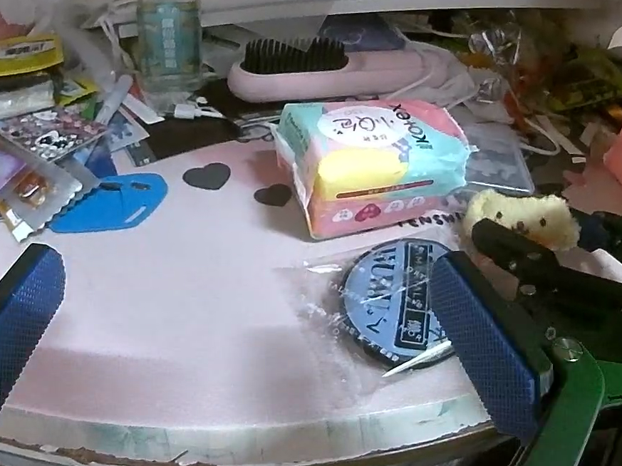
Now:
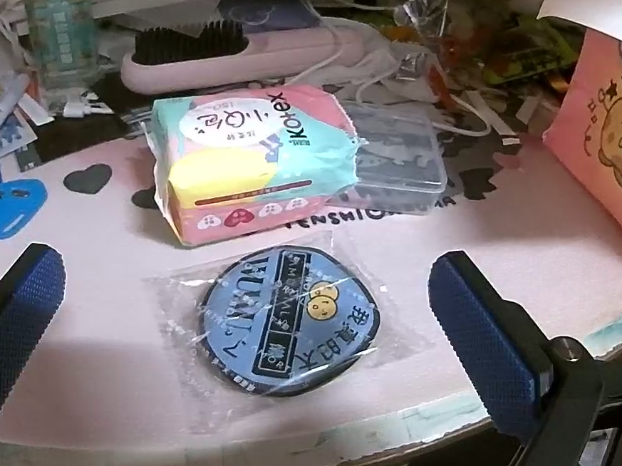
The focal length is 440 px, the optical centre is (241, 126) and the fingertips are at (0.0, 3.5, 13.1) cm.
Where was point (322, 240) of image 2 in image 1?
[435, 236]
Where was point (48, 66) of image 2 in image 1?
[151, 70]
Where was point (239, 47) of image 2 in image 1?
[340, 64]
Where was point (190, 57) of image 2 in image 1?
[298, 69]
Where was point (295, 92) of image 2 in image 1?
[410, 105]
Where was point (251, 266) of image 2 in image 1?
[382, 254]
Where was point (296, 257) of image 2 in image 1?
[421, 248]
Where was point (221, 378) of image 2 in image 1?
[362, 354]
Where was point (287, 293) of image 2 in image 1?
[418, 277]
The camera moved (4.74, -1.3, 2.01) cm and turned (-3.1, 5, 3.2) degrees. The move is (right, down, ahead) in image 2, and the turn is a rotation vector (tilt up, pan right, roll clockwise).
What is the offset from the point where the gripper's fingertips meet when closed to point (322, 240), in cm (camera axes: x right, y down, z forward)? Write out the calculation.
In image 1: (435, 236)
Lens distortion: too large to triangulate
Estimated depth ≈ 19.8 cm
Right of the camera ≈ 3.8 cm
Down from the camera ≈ 5.3 cm
From the fingertips = (right, down, depth) - fingertips = (3.8, 5.3, 19.8) - (0.0, 3.5, 13.1) = (3.8, 1.8, 6.7) cm
Between the fingers? no
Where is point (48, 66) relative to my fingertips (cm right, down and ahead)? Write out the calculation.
In image 1: (151, 70)
Lens distortion: too large to triangulate
Estimated depth ≈ 32.3 cm
Right of the camera ≈ -15.4 cm
Down from the camera ≈ -4.8 cm
From the fingertips = (right, down, depth) - fingertips = (-15.4, -4.8, 32.3) - (0.0, 3.5, 13.1) = (-15.4, -8.3, 19.2) cm
Between the fingers? no
